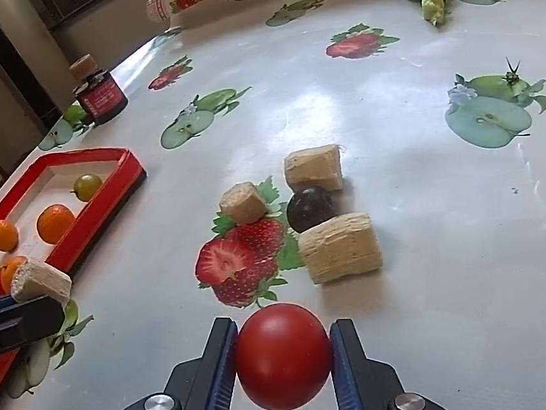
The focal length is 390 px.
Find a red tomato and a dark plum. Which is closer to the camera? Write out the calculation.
Red tomato: pixel (283, 356), depth ≈ 10.3 cm
Dark plum: pixel (310, 208), depth ≈ 20.7 cm
Compare the depths: 10.3 < 20.7
Closer: red tomato
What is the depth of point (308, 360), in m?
0.104
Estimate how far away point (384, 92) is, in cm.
28.7
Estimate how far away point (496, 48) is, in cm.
28.1
